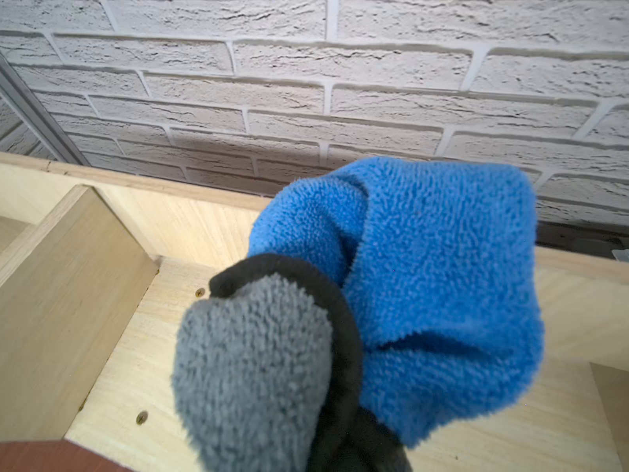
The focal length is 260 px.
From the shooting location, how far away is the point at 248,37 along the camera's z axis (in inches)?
13.10

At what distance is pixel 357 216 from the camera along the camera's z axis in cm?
7.7

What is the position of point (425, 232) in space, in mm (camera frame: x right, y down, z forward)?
(28, -1, 70)

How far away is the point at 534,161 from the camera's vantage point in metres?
0.391

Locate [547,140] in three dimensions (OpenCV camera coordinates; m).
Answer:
(0.303, -0.116, 0.367)

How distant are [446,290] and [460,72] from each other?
14.00 inches

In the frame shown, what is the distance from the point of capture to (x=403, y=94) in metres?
0.359

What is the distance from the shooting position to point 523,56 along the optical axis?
0.306m

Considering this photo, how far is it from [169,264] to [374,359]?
0.839 feet

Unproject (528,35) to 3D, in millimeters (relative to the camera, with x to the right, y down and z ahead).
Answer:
(222, -195, 290)

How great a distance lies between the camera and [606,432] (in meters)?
0.196

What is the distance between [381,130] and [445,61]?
0.108 meters

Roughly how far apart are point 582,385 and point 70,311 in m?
0.381

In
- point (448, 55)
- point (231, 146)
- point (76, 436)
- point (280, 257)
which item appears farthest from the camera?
point (231, 146)

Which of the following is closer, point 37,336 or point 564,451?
point 37,336

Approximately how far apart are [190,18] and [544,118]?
46.3 cm

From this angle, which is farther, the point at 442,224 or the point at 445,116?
the point at 445,116

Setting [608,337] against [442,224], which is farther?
[608,337]

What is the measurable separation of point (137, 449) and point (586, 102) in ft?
1.793

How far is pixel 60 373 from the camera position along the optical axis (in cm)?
18.1

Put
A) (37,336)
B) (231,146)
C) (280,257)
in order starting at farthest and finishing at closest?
(231,146)
(37,336)
(280,257)

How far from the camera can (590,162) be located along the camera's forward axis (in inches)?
14.80

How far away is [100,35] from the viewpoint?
37.4 centimetres
